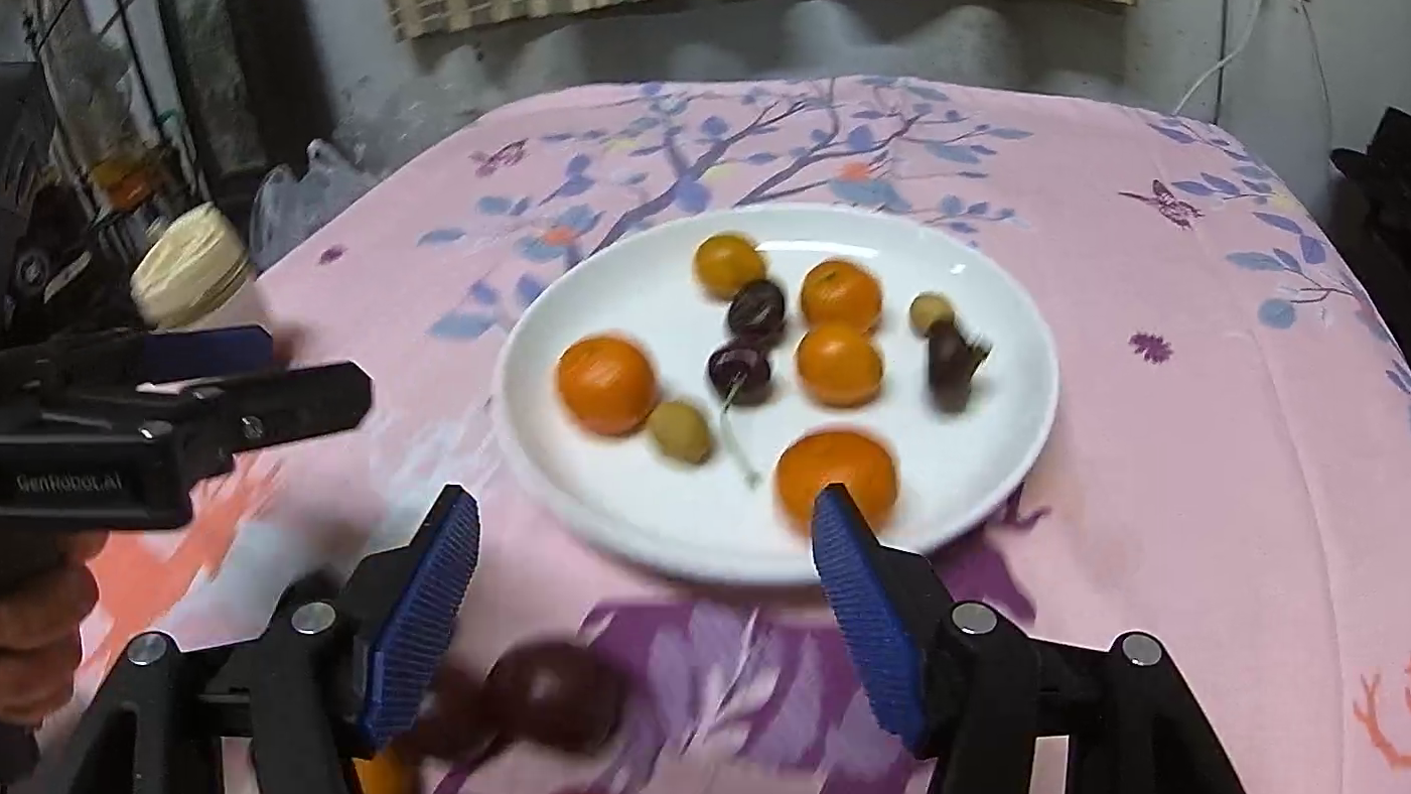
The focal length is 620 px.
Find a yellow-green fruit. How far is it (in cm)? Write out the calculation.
Position in the image: (680, 430)
Endpoints: (656, 407), (706, 457)
Span in the image = √((706 - 656)² + (457 - 407)²) = 71 px
Physical span ≈ 2.9 cm
Depth = focal length · physical span / span in the image = 620 · 2.9 / 71 = 25.3 cm
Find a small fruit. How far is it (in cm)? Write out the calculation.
Position in the image: (836, 362)
Endpoints: (839, 323), (839, 407)
Span in the image = 407 - 323 = 84 px
Physical span ≈ 3.6 cm
Depth = focal length · physical span / span in the image = 620 · 3.6 / 84 = 26.6 cm
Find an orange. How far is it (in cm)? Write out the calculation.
Position in the image: (606, 380)
Endpoints: (557, 385), (656, 385)
Span in the image = 656 - 557 = 99 px
Physical span ≈ 4.3 cm
Depth = focal length · physical span / span in the image = 620 · 4.3 / 99 = 26.9 cm
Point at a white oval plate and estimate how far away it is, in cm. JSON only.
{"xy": [669, 516], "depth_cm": 23.6}
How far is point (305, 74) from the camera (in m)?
1.36
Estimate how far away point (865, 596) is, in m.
0.09
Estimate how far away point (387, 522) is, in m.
0.26
